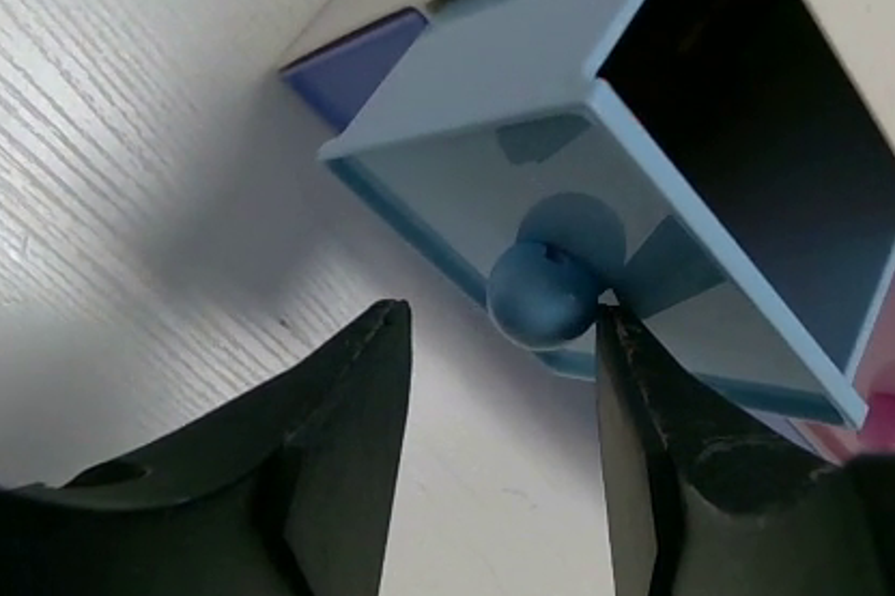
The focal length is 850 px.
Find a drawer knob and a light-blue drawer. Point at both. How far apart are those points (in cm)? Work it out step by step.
Drawer knob: pixel (547, 289), depth ≈ 14.1 cm
Light-blue drawer: pixel (504, 59), depth ≈ 13.0 cm
Offset in the image plane ≈ 3.7 cm
Depth offset = 14.1 - 13.0 = 1.1 cm
Straight-line distance = √(offset in the image plane² + depth offset²) = √(3.7² + 1.1²) = 3.9 cm
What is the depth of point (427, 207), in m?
0.157
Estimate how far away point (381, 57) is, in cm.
19.9
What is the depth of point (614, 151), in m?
0.112
